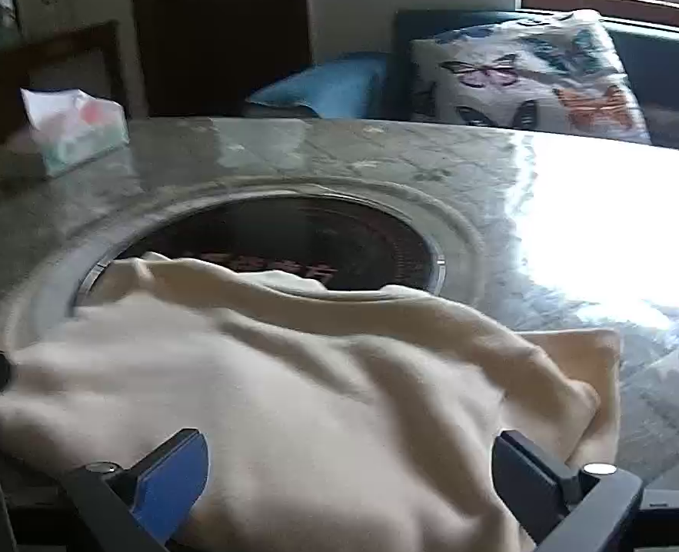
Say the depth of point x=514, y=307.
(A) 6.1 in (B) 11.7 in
B
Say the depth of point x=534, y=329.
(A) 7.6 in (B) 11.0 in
B
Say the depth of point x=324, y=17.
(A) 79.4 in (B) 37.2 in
A
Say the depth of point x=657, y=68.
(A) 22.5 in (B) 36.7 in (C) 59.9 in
C
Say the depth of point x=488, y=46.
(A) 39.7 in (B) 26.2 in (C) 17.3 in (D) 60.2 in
D
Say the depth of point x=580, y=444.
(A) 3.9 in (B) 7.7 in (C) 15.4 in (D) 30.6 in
B
